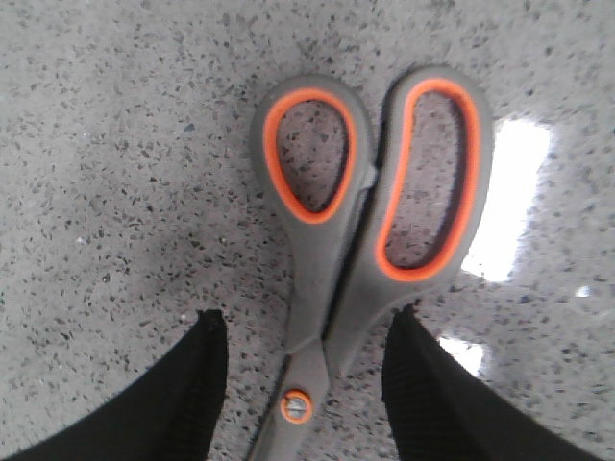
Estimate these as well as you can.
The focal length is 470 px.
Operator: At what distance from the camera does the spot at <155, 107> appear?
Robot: 17.2 cm
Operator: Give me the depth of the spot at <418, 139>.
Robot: 16.0 cm
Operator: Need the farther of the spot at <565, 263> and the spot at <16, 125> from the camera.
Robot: the spot at <16, 125>
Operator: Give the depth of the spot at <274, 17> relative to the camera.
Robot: 16.4 cm
